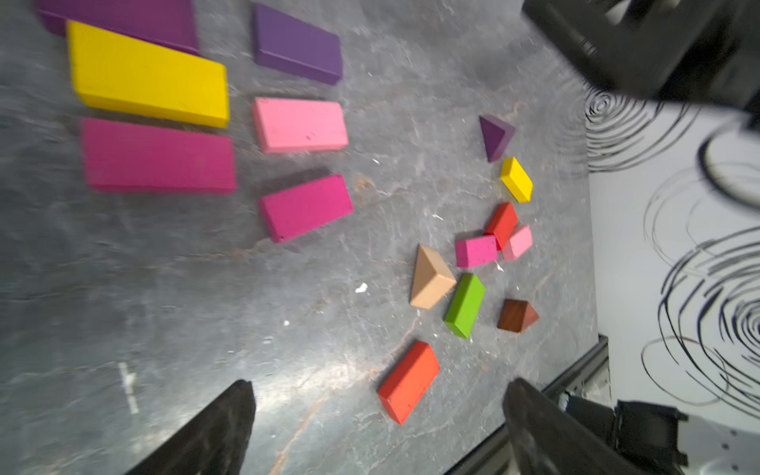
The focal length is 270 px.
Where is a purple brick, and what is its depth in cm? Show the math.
Pixel: (294, 46)
Edges: (253, 32), (341, 58)
Span in the image = sqrt((341 - 253)^2 + (58 - 32)^2) = 92 px
Real span ≈ 6.1 cm
Distance = focal length * real span / span in the image = 270 * 6.1 / 92 = 17.9 cm
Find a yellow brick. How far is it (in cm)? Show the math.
Pixel: (133, 76)
Edges: (136, 113), (155, 45)
Span in the image = sqrt((155 - 136)^2 + (113 - 45)^2) = 71 px
Real span ≈ 3.4 cm
Distance = focal length * real span / span in the image = 270 * 3.4 / 71 = 12.9 cm
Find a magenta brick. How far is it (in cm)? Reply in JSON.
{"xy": [476, 251], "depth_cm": 29.7}
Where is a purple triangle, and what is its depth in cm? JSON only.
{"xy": [497, 131], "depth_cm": 32.8}
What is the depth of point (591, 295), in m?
0.588
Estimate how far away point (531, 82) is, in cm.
44.1
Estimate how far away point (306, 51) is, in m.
0.185
